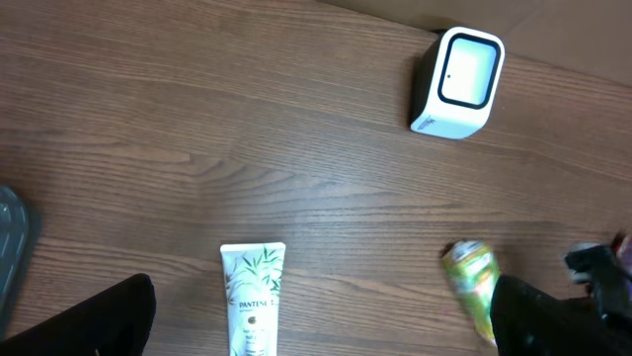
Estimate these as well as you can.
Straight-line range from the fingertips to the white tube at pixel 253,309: 302 mm.
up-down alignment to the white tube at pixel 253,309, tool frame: Down by 221 mm.
